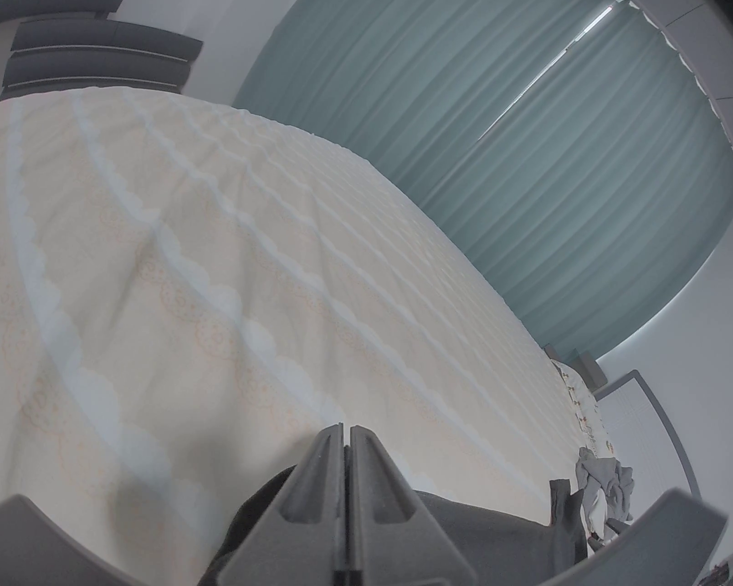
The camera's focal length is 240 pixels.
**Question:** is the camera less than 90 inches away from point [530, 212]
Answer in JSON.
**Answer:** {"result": true}

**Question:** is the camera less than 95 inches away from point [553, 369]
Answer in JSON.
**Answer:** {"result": true}

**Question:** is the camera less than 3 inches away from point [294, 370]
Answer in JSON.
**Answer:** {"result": false}

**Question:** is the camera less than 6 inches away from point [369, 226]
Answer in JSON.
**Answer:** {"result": false}

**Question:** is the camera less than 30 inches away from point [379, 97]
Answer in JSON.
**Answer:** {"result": false}

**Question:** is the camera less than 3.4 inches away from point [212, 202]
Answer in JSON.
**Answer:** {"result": false}

